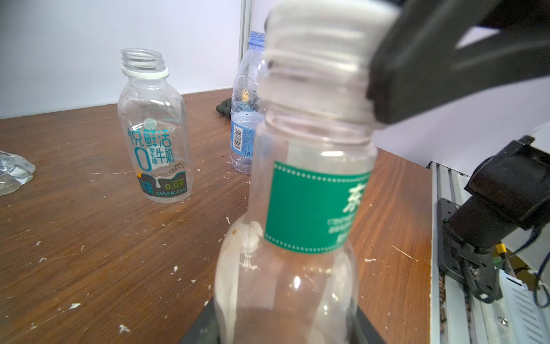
The forward offset of the bottle at pixel x=151, y=104 from the gripper's fingertips along the tool axis is 15.3 cm.
The bottle at pixel x=151, y=104 lies to the gripper's left.
Measured in the wrist cam image, the bottle at pixel x=151, y=104's vertical distance from the end effector's aim line is 6.9 cm up.
